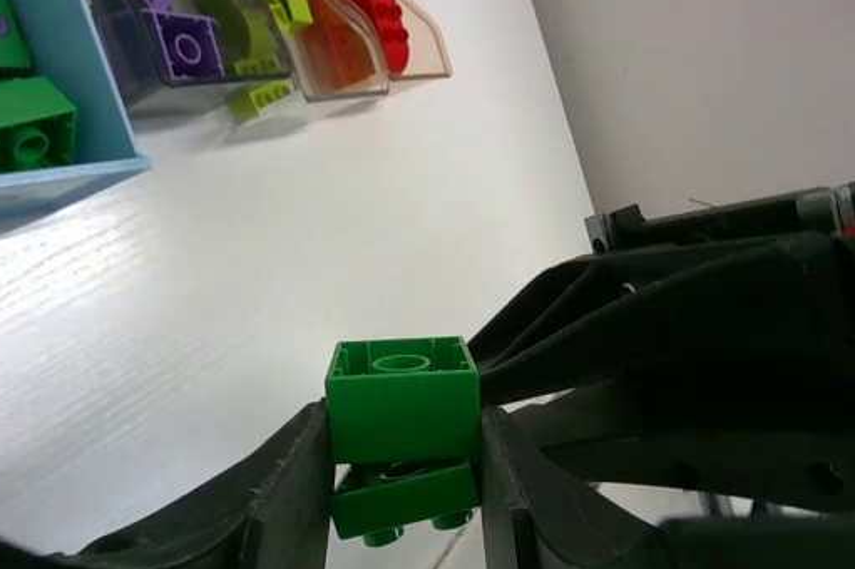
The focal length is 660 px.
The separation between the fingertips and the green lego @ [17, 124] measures 7.1 inches.
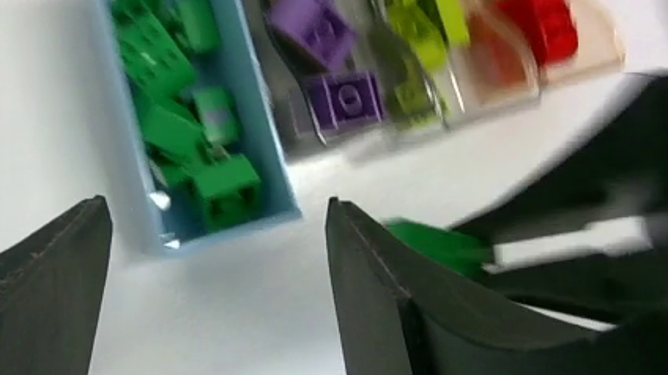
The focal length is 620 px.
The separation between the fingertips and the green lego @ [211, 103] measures 8.3 inches.
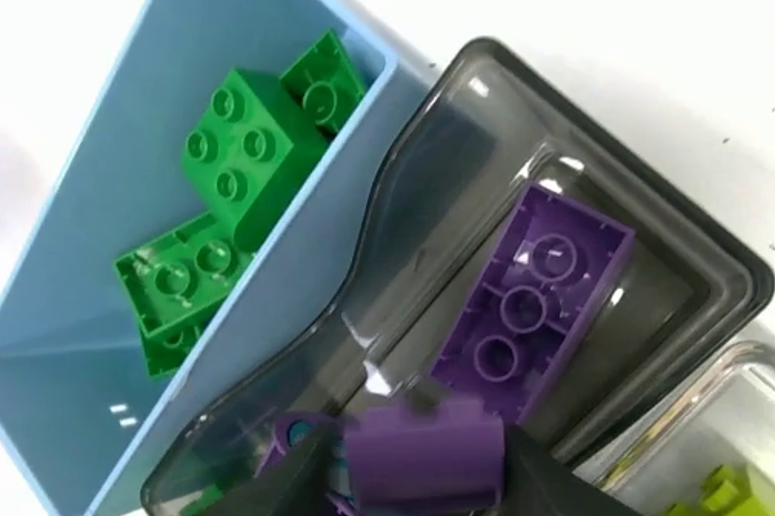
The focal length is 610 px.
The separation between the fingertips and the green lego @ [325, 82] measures 4.5 inches.
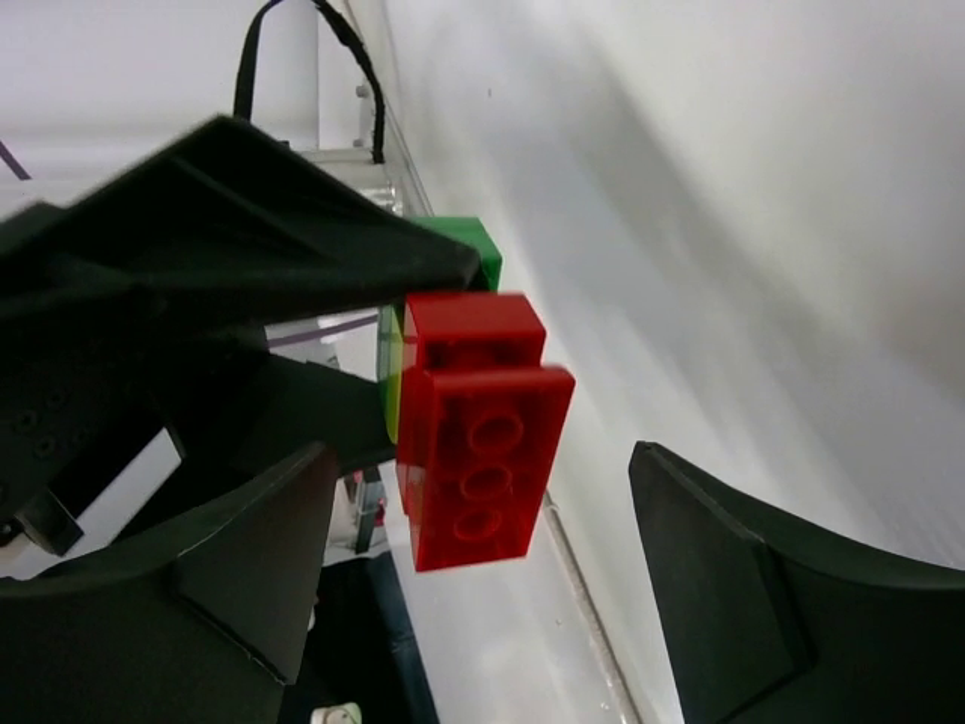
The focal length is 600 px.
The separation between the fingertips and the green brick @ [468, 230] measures 2.7 inches.
